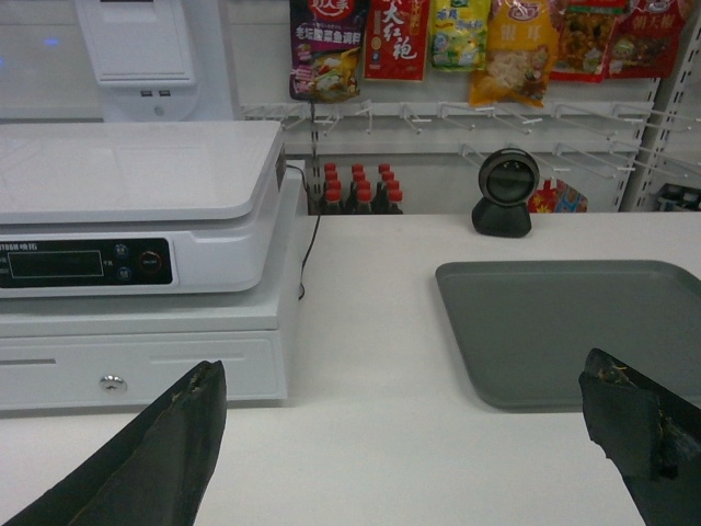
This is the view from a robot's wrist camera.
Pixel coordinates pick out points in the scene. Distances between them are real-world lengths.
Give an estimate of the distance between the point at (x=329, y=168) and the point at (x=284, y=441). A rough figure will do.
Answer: I'd say 865 mm.
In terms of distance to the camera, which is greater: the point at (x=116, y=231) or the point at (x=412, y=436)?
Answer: The more distant is the point at (x=412, y=436).
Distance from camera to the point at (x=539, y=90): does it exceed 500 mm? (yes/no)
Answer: Yes
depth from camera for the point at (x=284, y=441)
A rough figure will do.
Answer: About 374 mm from the camera.
